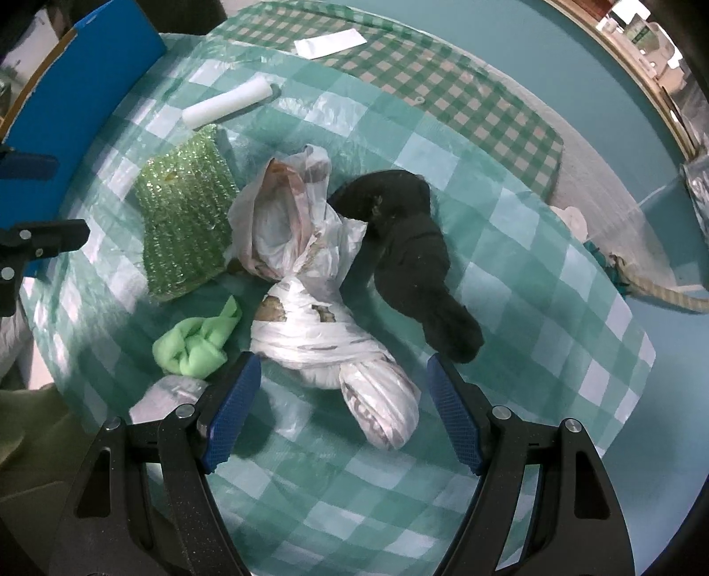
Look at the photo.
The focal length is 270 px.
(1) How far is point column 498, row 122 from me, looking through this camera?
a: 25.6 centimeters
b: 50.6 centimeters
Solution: b
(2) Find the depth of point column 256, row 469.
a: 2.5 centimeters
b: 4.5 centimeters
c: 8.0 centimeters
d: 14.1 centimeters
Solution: d
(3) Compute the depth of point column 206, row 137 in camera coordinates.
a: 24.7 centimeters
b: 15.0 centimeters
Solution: b
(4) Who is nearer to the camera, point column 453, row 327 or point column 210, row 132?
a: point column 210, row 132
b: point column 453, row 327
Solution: b
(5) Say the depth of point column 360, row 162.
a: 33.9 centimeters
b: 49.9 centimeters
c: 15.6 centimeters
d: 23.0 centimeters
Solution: c
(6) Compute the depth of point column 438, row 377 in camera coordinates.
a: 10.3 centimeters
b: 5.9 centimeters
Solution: a
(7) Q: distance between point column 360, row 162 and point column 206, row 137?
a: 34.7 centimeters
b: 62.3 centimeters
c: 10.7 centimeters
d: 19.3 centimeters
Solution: c
